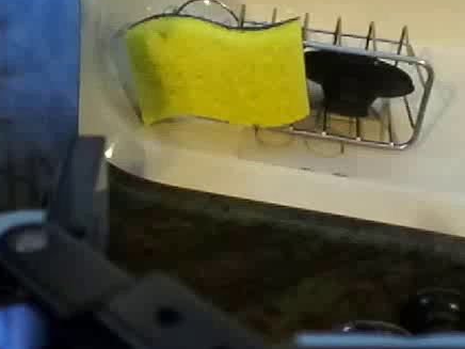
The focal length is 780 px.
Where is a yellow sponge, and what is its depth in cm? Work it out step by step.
Position in the image: (215, 72)
Edges: (132, 68), (304, 72)
Apparent size = √((304 - 132)² + (72 - 68)²) = 172 px
True size ≈ 11.3 cm
Distance = focal length × true size / apparent size = 780 × 11.3 / 172 = 51.2 cm
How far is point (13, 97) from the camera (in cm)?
45.1
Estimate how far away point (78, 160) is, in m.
0.144
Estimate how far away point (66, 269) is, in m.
0.109
